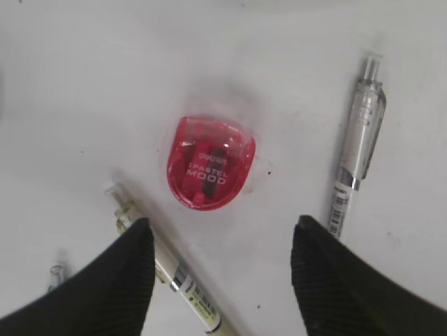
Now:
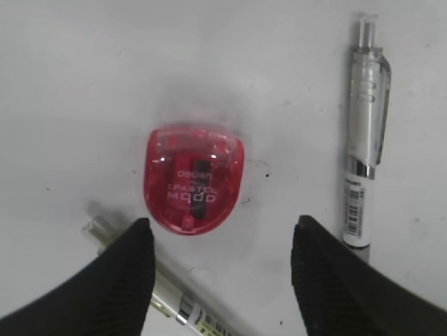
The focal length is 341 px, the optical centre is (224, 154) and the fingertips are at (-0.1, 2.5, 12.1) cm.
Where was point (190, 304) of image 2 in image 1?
[184, 274]
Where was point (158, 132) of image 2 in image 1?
[187, 119]
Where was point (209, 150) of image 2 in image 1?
[226, 141]
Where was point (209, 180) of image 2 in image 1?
[223, 166]
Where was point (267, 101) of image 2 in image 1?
[280, 110]
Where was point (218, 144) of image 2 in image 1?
[234, 137]
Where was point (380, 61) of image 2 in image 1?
[379, 93]
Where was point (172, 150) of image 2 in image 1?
[196, 135]
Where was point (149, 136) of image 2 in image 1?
[179, 120]
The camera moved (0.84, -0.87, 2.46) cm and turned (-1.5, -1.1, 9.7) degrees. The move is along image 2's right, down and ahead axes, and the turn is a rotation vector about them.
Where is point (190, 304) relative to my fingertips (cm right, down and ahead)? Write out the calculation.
Match in image 1: (184, 274)
Lens distortion: small
Without the rotation = (184, 274) rotated by (1.5, 1.1, -9.7) degrees = (211, 268)
Parallax in y = 268 - 304 = -36 px
Pixels from centre = 268 - 154 = 114 px
Depth = (focal length * move down - pixels from centre * move ahead) / parallax = (341 * (-0.87) - 114 * 2.46) / (-36) = (-296.67 - 280.44) / (-36) = -577.11 / (-36) = 16.0 cm
Right of the camera = (x - centre x) * depth / focal length = (190 - 224) * 16.0 / 341 = -1.6 cm
Down from the camera = (y - centre y) * depth / focal length = (304 - 154) * 16.0 / 341 = 7.0 cm
Offset = (right, down, depth) - fingertips = (-1.6, 7.0, 16.0) - (-0.1, 2.5, 12.1) = (-1.5, 4.5, 3.9) cm
Between the fingers? no
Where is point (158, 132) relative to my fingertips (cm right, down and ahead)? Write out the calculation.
Match in image 1: (187, 119)
Lens distortion: small
Without the rotation = (187, 119) rotated by (1.5, 1.1, -9.7) degrees = (187, 116)
Parallax in x = 187 - 158 = 29 px
Pixels from centre = 187 - 224 = -37 px
Depth = (focal length * move right - pixels from centre * move ahead) / parallax = (341 * 0.84 - (-37) * 2.46) / 29 = (286.44 - (-91.02)) / 29 = 377.46 / 29 = 13.0 cm
Right of the camera = (x - centre x) * depth / focal length = (158 - 224) * 13.0 / 341 = -2.5 cm
Down from the camera = (y - centre y) * depth / focal length = (132 - 154) * 13.0 / 341 = -0.8 cm
Offset = (right, down, depth) - fingertips = (-2.5, -0.8, 13.0) - (-0.1, 2.5, 12.1) = (-2.4, -3.3, 0.9) cm
Between the fingers? no
